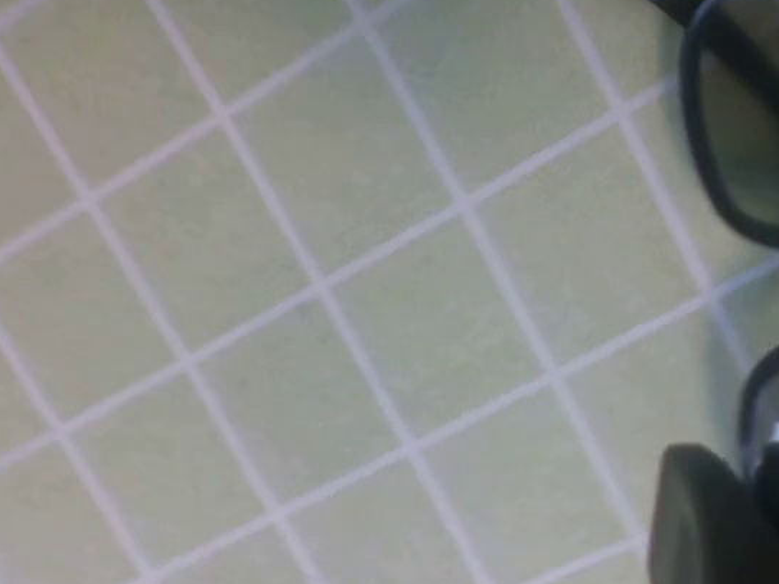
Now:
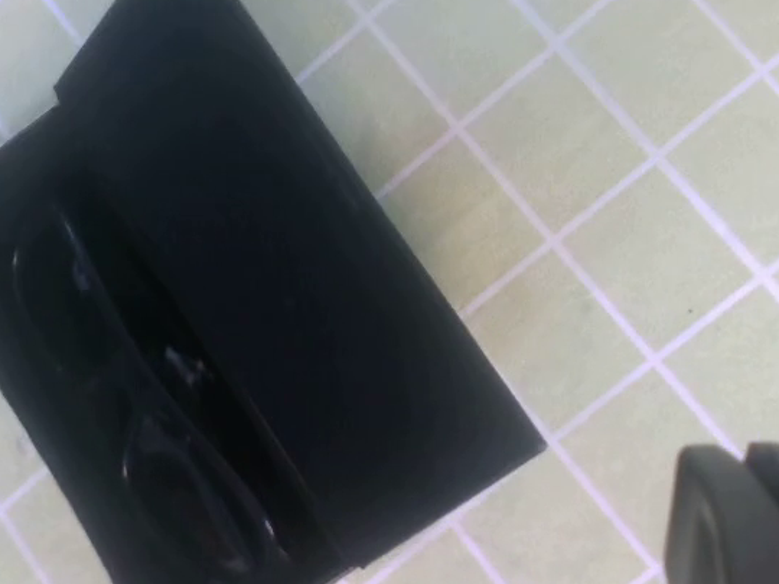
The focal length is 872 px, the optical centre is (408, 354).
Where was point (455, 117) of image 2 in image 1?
out of view
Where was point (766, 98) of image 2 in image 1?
out of view
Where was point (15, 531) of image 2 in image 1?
out of view
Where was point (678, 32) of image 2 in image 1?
out of view
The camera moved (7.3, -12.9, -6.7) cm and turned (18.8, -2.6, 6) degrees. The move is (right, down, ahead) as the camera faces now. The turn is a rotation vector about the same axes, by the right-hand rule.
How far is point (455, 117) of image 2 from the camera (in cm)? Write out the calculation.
Match in image 1: out of view, so can't triangulate
Estimated depth ≈ 29.0 cm
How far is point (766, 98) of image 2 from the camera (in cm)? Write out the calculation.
Match in image 1: out of view, so can't triangulate
Estimated depth ≈ 27.5 cm
